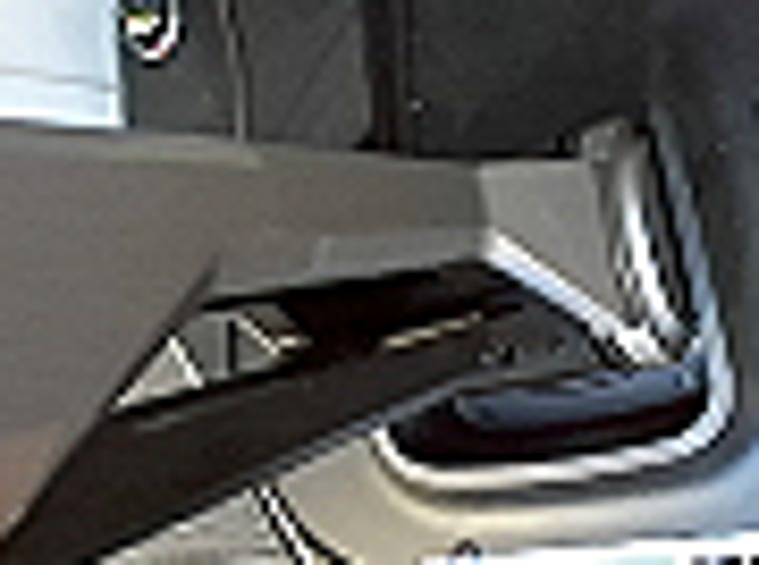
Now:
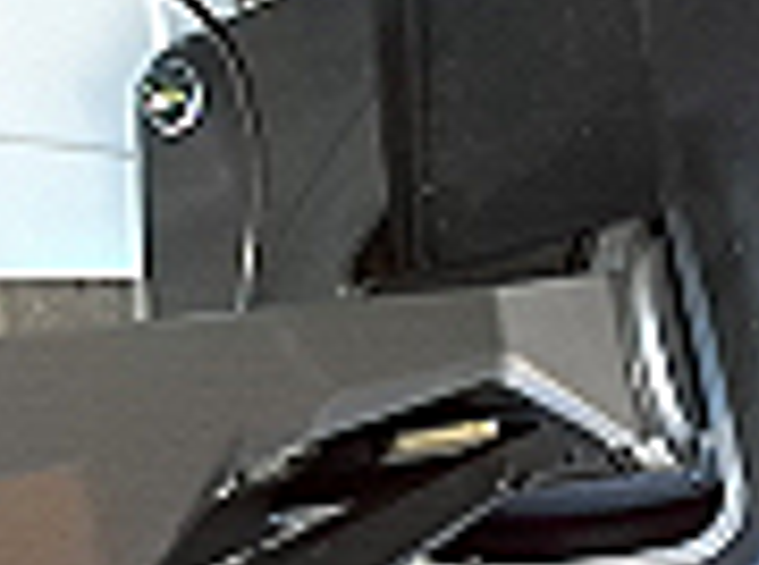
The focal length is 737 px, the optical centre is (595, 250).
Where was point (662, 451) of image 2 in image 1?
[644, 338]
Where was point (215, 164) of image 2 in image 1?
[197, 88]
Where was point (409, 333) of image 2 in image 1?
[388, 190]
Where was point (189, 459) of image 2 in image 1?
[171, 267]
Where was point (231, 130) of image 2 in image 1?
[214, 53]
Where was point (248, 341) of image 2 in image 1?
[224, 169]
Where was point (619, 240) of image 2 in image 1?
[603, 138]
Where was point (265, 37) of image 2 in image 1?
out of view
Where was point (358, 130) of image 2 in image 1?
[341, 48]
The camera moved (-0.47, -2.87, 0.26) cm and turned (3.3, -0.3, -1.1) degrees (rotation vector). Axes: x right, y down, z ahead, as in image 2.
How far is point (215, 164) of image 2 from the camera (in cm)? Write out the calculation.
Same point in image 1: (197, 88)
Lens distortion: small
Corrected for the turn = (197, 88) rotated by (-3.3, 0.3, 1.1) degrees = (209, 125)
Parallax in y = 125 - 164 = -39 px
Pixels from centre = 125 - 250 = -125 px
Depth = (focal length * move down - pixels from centre * move ahead) / parallax = (737 * (-2.87) - (-125) * 0.26) / (-39) = (-2115.19 - (-32.5)) / (-39) = -2082.69 / (-39) = 53.4 cm
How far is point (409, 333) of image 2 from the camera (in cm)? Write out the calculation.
Same point in image 1: (388, 190)
Lens distortion: small
Corrected for the turn = (388, 190) rotated by (-3.3, 0.3, 1.1) degrees = (394, 229)
Parallax in y = 229 - 333 = -104 px
Pixels from centre = 229 - 250 = -21 px
Depth = (focal length * move down - pixels from centre * move ahead) / parallax = (737 * (-2.87) - (-21) * 0.26) / (-104) = (-2115.19 - (-5.46)) / (-104) = -2109.73 / (-104) = 20.3 cm
